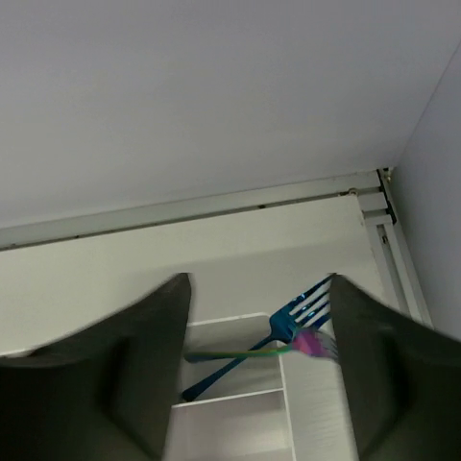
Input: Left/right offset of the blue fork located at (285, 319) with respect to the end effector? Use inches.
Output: right: 0.6 inches
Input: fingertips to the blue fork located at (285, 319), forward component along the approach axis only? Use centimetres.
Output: 2.7 centimetres
